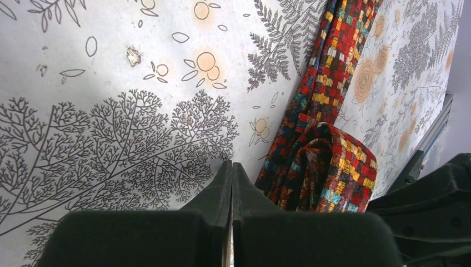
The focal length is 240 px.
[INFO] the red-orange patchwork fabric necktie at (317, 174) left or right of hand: Right
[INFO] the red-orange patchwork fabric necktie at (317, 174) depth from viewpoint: 15.3 centimeters
